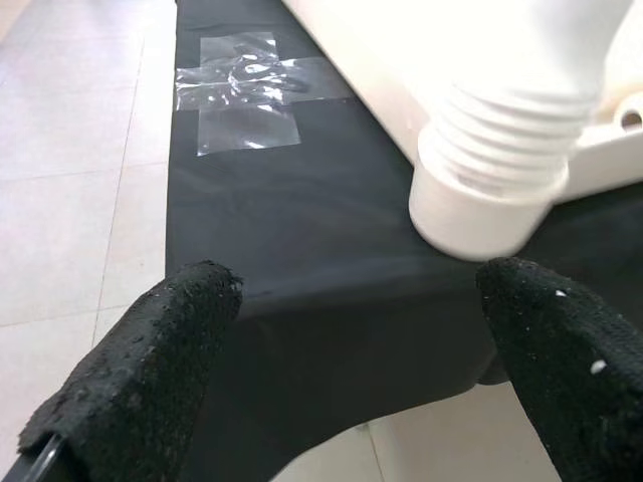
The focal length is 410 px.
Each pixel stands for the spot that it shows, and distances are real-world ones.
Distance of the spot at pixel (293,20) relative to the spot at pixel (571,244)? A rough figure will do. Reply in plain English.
That's roughly 0.27 meters.

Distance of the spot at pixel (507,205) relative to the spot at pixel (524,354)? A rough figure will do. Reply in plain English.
That's roughly 0.09 meters.

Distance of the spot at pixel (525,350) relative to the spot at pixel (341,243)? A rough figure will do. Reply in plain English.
That's roughly 0.10 meters.

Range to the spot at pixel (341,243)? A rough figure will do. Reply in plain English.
About 0.18 meters from the camera.

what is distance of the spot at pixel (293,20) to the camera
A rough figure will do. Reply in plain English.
Somewhere near 0.33 meters.

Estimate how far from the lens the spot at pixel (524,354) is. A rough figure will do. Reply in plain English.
Around 0.08 meters.

